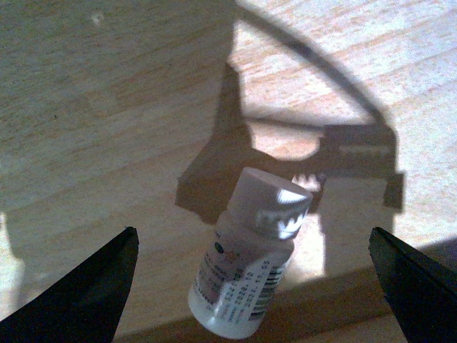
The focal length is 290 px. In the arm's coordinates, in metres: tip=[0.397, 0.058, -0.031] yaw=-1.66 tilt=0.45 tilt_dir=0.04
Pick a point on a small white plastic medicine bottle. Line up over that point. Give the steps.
Small white plastic medicine bottle: pixel (246, 271)
Going straight down, the gripper lands at: (250, 238)
Offset right in the picture ≈ -0.001 m
Offset up in the picture ≈ -0.007 m
Picture right, in the arm's axes = (cos(yaw), sin(yaw)) = (cos(-1.66), sin(-1.66)) = (-0.089, -0.996)
Picture up, in the arm's axes = (-sin(yaw), cos(yaw)) = (0.996, -0.089)
Move = offset right · picture right + offset up · picture up = -0.001 · (-0.089, -0.996) + (-0.007) · (0.996, -0.089) = (-0.007, 0.002) m
New position = tip + move = (0.397, 0.058) + (-0.007, 0.002) = (0.390, 0.060) m
Distance to move = √((-0.007)² + 0.002²) = 0.007 m
Lined up already (within 0.02 m)? 0.007 < 0.02, so yes
